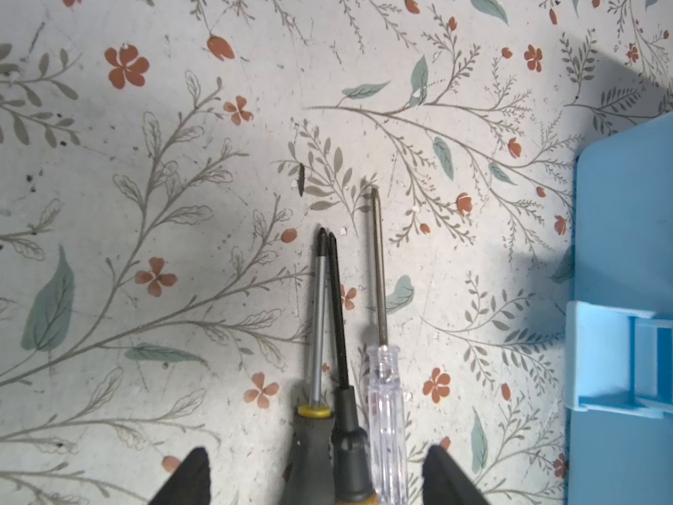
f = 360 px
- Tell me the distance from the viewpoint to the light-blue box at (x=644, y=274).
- Around 19.8 cm
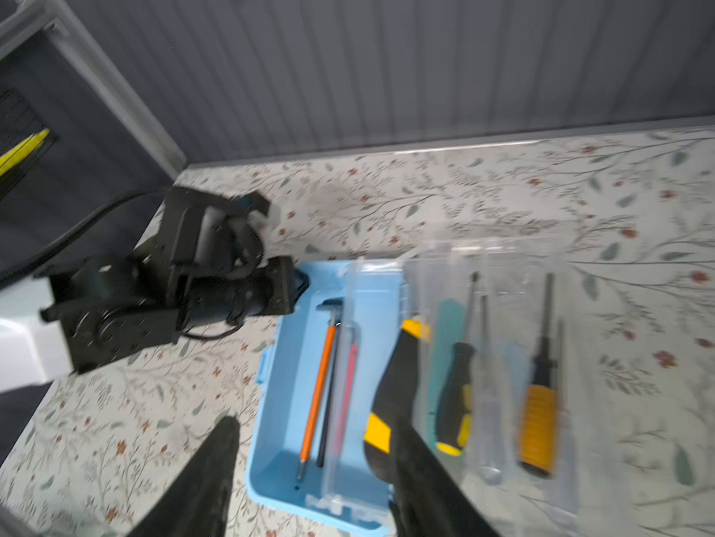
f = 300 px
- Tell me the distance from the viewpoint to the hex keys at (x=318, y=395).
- Around 39.1 cm
